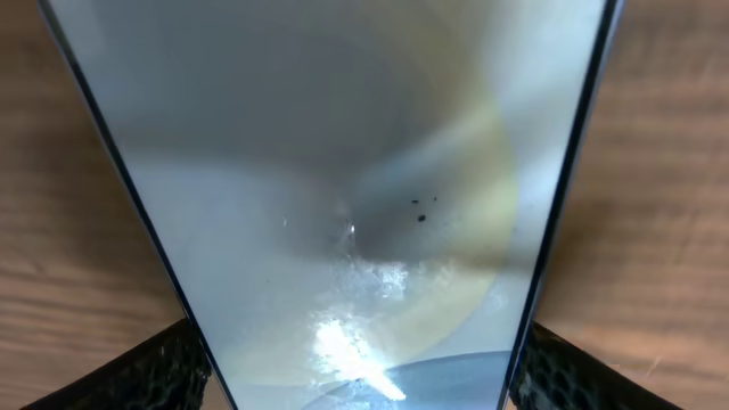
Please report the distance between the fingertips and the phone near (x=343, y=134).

5.6 centimetres.

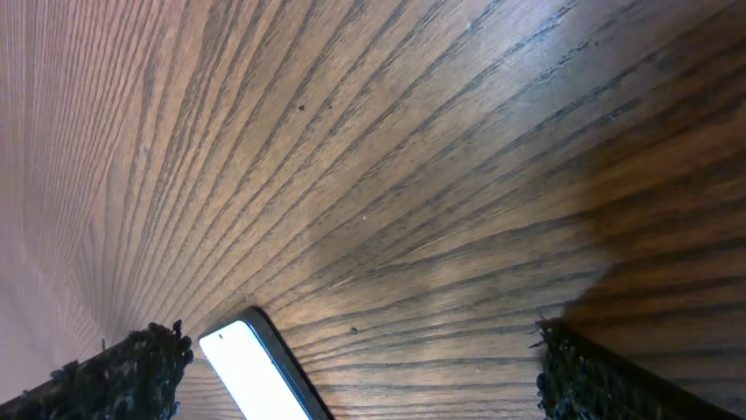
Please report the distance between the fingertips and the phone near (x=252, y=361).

10.9 centimetres.

